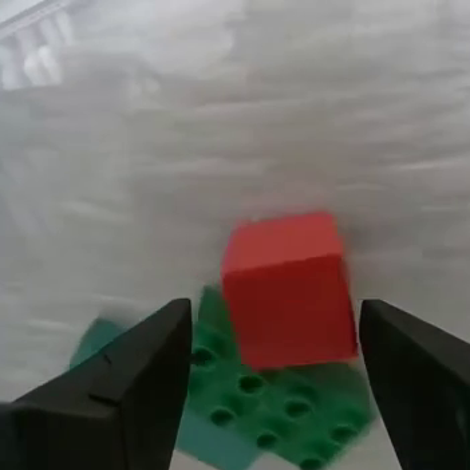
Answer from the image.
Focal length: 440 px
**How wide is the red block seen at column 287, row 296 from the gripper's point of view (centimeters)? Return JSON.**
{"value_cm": 2.9}

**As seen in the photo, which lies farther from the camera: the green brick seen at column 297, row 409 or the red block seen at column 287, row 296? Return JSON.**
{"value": "green brick"}

